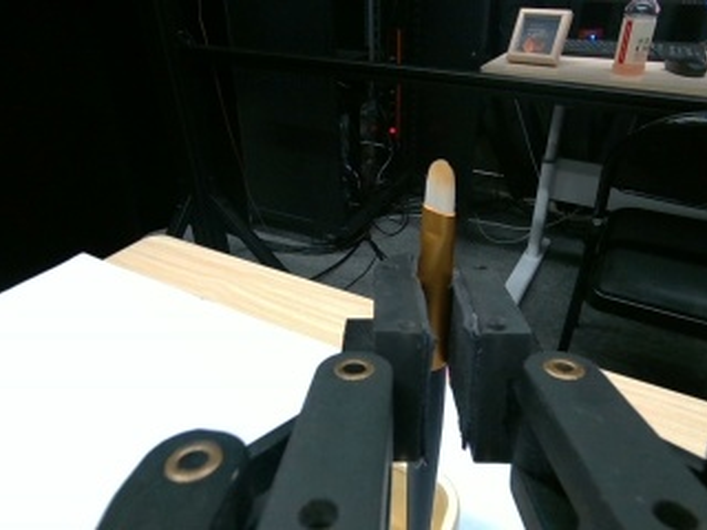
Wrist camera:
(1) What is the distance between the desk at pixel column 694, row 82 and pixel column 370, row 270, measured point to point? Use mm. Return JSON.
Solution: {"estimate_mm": 1095}
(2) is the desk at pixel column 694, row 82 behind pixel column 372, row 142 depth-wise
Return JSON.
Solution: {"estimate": false}
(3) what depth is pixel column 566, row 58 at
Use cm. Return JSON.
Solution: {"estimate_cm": 113.5}
